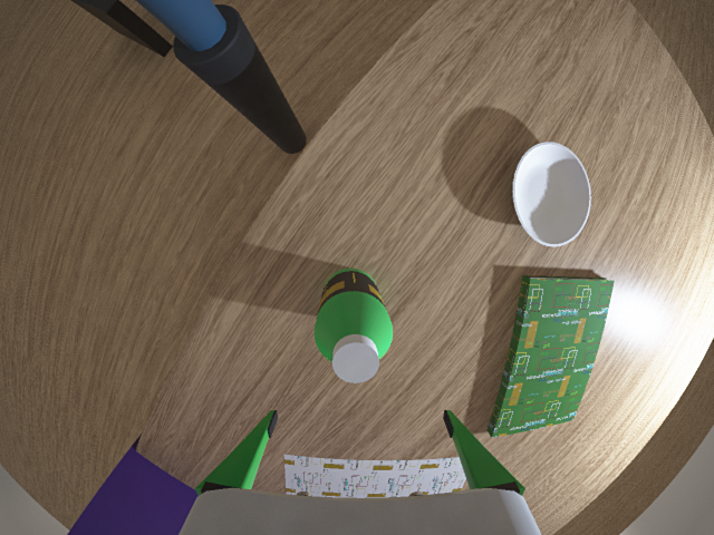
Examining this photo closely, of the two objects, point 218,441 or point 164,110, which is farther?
point 164,110

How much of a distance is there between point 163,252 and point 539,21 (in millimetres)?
1196

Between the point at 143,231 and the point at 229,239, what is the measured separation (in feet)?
1.18

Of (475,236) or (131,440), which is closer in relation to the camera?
(475,236)

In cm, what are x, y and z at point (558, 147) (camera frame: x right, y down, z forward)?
(23.8, -14.2, 29.5)

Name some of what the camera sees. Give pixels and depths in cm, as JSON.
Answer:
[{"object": "book", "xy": [550, 351], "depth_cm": 35.4}, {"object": "bowl", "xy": [551, 194], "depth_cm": 32.7}, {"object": "bottle", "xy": [353, 326], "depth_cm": 21.1}]

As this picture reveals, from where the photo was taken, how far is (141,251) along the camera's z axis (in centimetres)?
95.5

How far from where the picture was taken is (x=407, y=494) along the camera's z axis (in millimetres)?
417

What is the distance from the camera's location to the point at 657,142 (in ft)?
1.04

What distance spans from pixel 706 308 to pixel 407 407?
2.530 feet

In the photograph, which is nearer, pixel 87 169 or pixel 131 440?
pixel 87 169

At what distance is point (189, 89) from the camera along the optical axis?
85.3 cm

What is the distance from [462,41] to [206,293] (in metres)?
1.03

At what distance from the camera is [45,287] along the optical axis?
0.95 meters

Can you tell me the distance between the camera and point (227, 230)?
0.96 metres

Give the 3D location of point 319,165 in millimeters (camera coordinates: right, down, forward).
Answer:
(-40, -108, 316)

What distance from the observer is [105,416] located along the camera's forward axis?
109.7 centimetres

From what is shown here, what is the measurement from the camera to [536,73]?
299 millimetres
